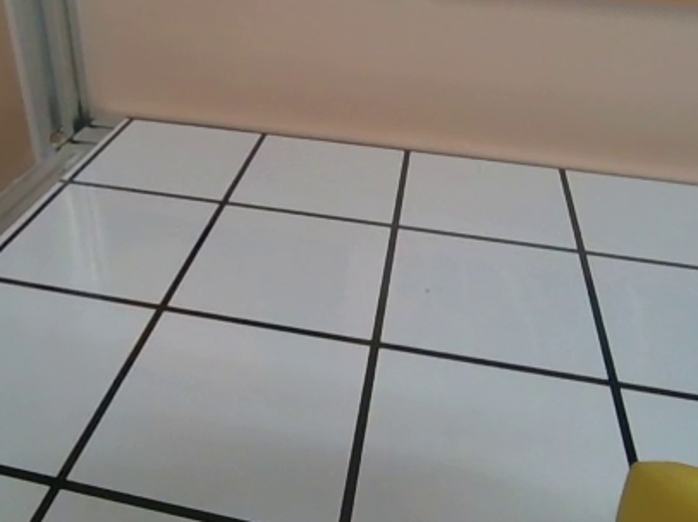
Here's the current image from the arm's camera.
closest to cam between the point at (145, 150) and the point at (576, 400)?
the point at (576, 400)

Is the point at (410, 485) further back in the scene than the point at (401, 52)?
no

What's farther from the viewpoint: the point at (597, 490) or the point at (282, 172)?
the point at (282, 172)

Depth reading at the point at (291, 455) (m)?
0.247m

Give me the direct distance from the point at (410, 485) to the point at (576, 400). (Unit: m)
0.084m

